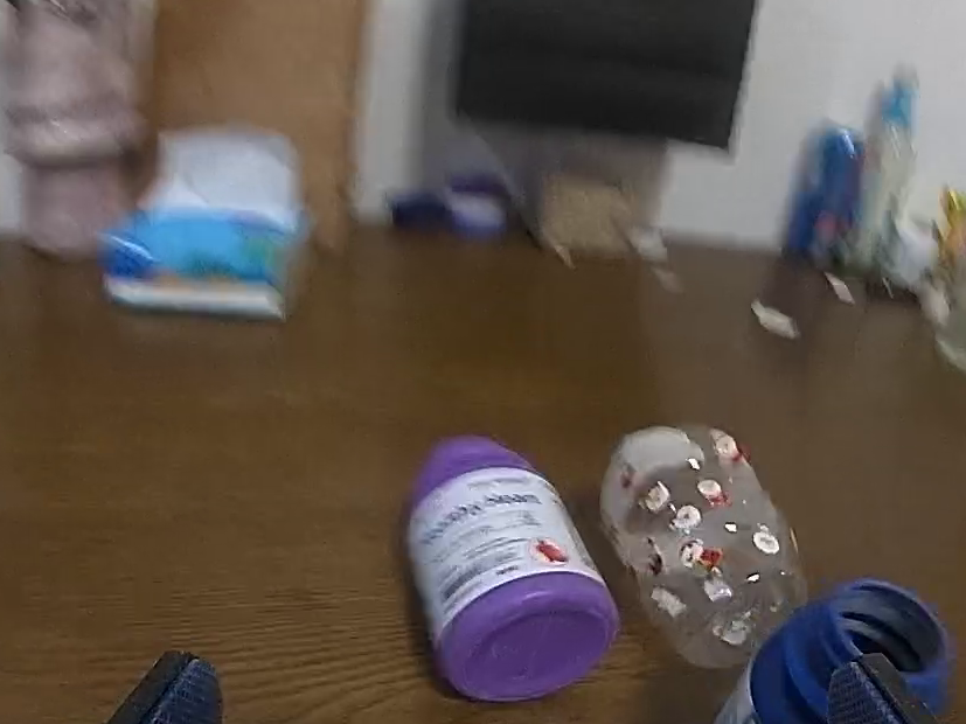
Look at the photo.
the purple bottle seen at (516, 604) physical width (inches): 2.3
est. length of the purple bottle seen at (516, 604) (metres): 0.102
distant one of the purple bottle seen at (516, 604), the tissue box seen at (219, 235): tissue box
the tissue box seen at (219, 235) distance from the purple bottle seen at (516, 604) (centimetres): 37.1
